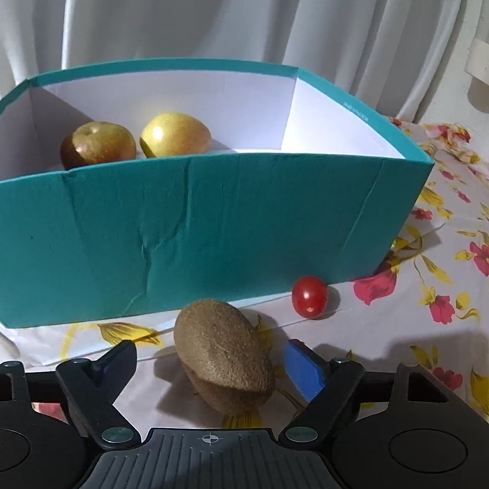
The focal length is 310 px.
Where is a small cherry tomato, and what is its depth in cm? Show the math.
Position in the image: (308, 292)
Edge pixels: (309, 275), (309, 318)
Apparent span = 318 - 275 = 43 px
Real span ≈ 2.8 cm
Depth = focal length * real span / apparent span = 310 * 2.8 / 43 = 20.2 cm
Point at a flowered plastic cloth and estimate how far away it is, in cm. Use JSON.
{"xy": [452, 301], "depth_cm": 22.0}
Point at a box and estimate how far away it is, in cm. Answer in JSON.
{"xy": [306, 183], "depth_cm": 14.0}
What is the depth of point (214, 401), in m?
0.13
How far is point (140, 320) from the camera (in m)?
0.19
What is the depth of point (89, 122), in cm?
27.8
